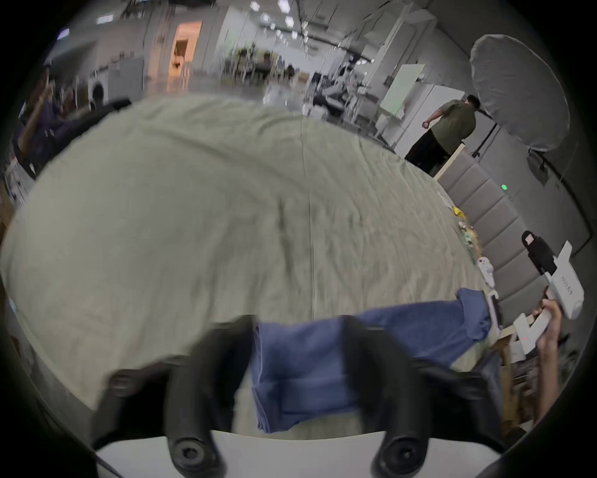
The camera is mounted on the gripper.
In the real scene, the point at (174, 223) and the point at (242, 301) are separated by 0.125 metres, point to point.
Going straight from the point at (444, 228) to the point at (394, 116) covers 3.943 metres.
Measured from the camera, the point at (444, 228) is 0.507 metres away.
